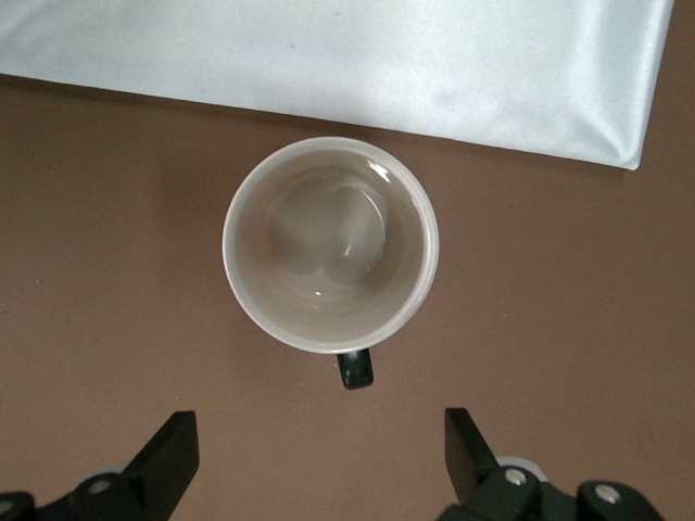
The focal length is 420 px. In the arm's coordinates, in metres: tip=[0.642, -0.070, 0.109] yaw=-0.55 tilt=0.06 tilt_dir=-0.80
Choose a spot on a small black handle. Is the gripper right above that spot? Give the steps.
Small black handle: at (355, 364)
Spot straight below the gripper: (322, 330)
Offset right in the picture: about 0.016 m
Offset up in the picture: about 0.002 m
Picture right, in the arm's axes = (cos(yaw), sin(yaw)) = (cos(-0.55), sin(-0.55)) = (0.853, -0.523)
Picture up, in the arm's axes = (-sin(yaw), cos(yaw)) = (0.523, 0.853)
Move = offset right * picture right + offset up * picture up = 0.016 * (0.853, -0.523) + 0.002 * (0.523, 0.853) = (0.015, -0.007) m
New position = tip + move = (0.642, -0.070) + (0.015, -0.007) = (0.657, -0.077) m
Length of the move = sqrt(0.015^2 + (-0.007)^2) = 0.017 m
Lined up (within 0.02 m)? 0.017 < 0.02, so yes
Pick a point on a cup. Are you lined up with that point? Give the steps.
Cup: at (331, 236)
Spot straight below the gripper: (322, 330)
Offset right in the picture: about 0.008 m
Offset up in the picture: about 0.062 m
Picture right, in the arm's axes = (cos(yaw), sin(yaw)) = (cos(-0.55), sin(-0.55)) = (0.853, -0.523)
Picture up, in the arm's axes = (-sin(yaw), cos(yaw)) = (0.523, 0.853)
Move = offset right * picture right + offset up * picture up = 0.008 * (0.853, -0.523) + 0.062 * (0.523, 0.853) = (0.039, 0.049) m
New position = tip + move = (0.642, -0.070) + (0.039, 0.049) = (0.681, -0.021) m
Length of the move = sqrt(0.039^2 + 0.049^2) = 0.063 m
Lined up (within 0.02 m)? 0.063 >= 0.02, so no
